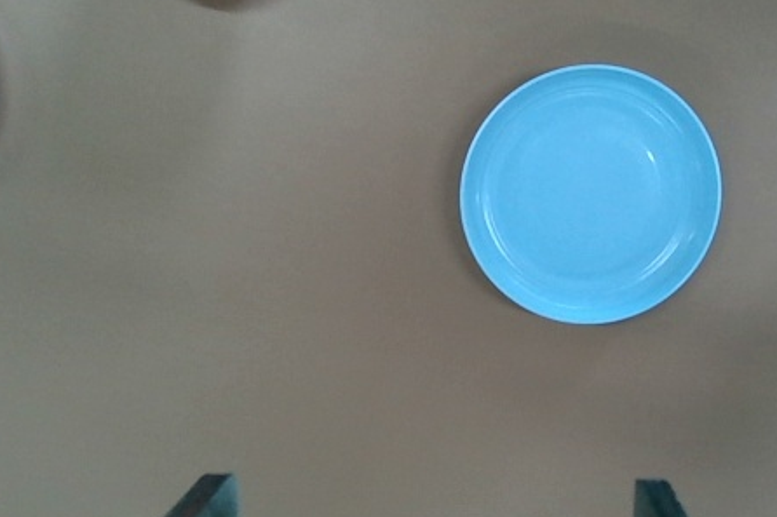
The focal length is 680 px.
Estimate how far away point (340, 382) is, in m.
0.569
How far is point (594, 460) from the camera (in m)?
0.576
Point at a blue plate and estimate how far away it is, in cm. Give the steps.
Position in the image: (591, 194)
Endpoints: (459, 194), (722, 194)
Apparent size = 722 - 459 = 263 px
Actual size ≈ 20.2 cm
Distance = focal length * actual size / apparent size = 680 * 20.2 / 263 = 52.2 cm
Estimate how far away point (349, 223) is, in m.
0.546
